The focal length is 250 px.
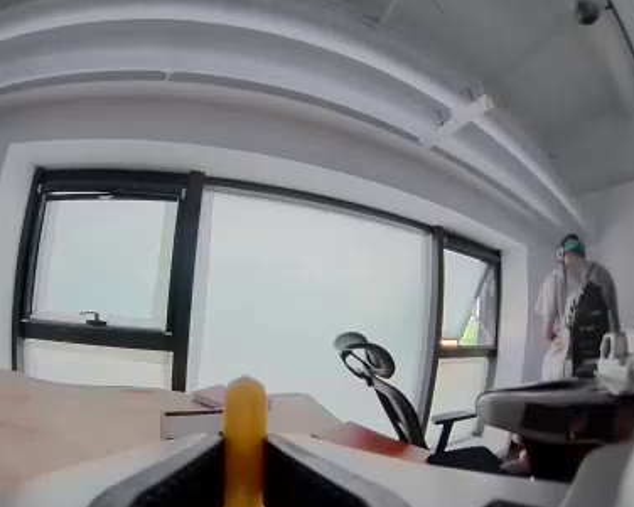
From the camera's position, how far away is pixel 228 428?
8.0 cm

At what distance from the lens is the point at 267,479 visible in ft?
0.25

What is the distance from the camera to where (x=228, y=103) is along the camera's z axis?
113.2 centimetres

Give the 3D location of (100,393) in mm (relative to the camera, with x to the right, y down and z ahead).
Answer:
(-726, 465, 571)

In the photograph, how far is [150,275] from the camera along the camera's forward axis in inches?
44.39

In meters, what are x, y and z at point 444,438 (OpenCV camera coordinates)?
(0.739, 0.916, 1.131)

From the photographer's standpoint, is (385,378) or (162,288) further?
(162,288)

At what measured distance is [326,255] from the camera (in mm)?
1614

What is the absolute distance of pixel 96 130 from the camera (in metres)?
0.85

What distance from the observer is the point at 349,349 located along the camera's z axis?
0.82 meters

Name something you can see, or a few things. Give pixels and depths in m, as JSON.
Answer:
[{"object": "yellow-handled screwdriver", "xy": [241, 479], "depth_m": 0.073}]

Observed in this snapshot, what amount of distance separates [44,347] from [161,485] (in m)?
1.55

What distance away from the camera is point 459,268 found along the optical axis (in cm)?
221.8

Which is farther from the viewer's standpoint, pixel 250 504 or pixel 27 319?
pixel 27 319

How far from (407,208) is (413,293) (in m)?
0.61

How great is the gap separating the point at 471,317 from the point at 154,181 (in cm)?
264.2

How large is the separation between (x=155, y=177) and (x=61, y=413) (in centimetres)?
119.8

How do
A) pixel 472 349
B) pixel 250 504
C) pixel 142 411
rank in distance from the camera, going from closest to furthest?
1. pixel 250 504
2. pixel 142 411
3. pixel 472 349
